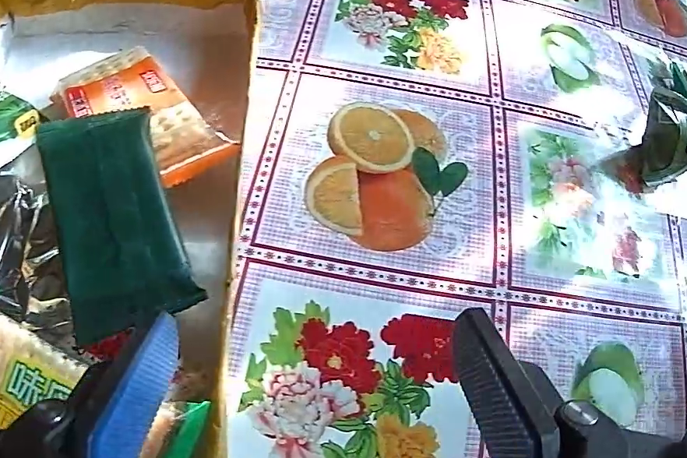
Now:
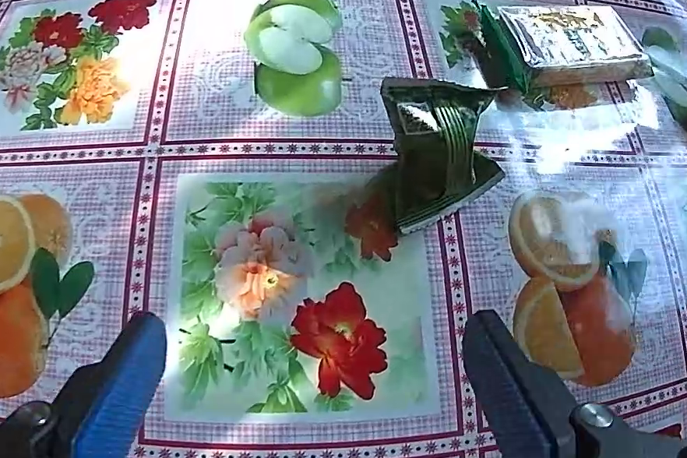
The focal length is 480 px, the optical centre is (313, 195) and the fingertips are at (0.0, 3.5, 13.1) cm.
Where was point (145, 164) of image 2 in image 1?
[493, 109]
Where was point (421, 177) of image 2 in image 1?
[658, 153]
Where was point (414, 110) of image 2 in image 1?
[665, 108]
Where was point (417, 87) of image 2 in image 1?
[666, 97]
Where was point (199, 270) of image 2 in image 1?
[540, 181]
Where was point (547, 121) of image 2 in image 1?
out of view
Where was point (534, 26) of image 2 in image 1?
out of view
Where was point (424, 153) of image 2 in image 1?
[665, 136]
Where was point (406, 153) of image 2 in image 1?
[654, 134]
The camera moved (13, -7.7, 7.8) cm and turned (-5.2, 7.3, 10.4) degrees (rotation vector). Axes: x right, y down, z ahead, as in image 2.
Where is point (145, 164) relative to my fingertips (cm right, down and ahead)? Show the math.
Match in image 1: (493, 109)
Lens distortion: too large to triangulate
Estimated depth: about 19.3 cm
Right of the camera: about -7.1 cm
Down from the camera: about -1.3 cm
From the fingertips = (right, down, depth) - fingertips = (-7.1, -1.3, 19.3) - (0.0, 3.5, 13.1) = (-7.1, -4.8, 6.2) cm
Between the fingers? no
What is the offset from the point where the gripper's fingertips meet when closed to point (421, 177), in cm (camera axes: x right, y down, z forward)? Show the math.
Match in image 1: (658, 153)
Lens distortion: too large to triangulate
Estimated depth: about 18.0 cm
Right of the camera = (x - centre x) * depth / focal length = (421 - 313) * 18.0 / 480 = 4.0 cm
Down from the camera = (y - centre y) * depth / focal length = (177 - 195) * 18.0 / 480 = -0.7 cm
From the fingertips = (right, down, depth) - fingertips = (4.0, -0.7, 18.0) - (0.0, 3.5, 13.1) = (4.0, -4.2, 4.9) cm
Between the fingers? no
